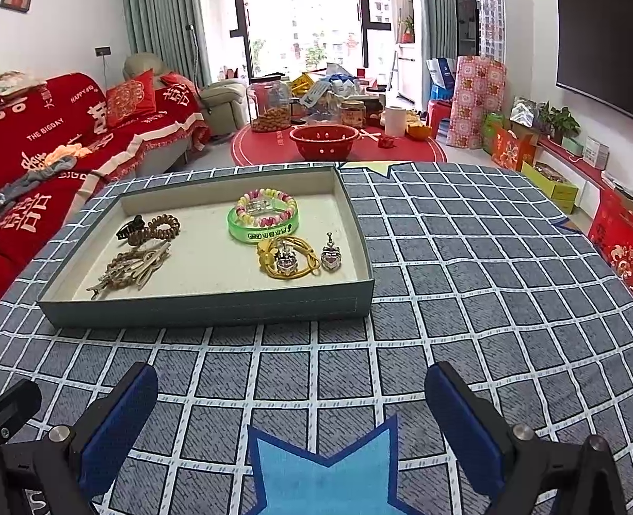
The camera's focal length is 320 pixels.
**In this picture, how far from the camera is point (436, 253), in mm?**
~290 mm

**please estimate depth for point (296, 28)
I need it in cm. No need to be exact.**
~359 cm

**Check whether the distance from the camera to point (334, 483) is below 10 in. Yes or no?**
yes

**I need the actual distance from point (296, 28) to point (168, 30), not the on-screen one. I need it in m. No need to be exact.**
~1.92 m

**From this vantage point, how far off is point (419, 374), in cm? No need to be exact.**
~19 cm

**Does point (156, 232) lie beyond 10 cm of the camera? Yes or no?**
yes

